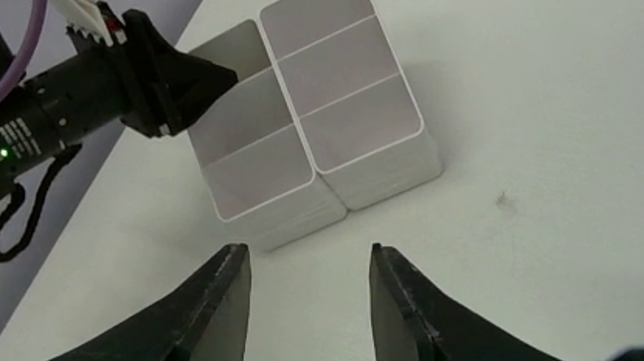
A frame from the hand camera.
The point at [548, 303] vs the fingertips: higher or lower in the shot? lower
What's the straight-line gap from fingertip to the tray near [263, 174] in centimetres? 40.3 cm
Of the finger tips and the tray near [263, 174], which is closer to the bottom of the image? the finger tips
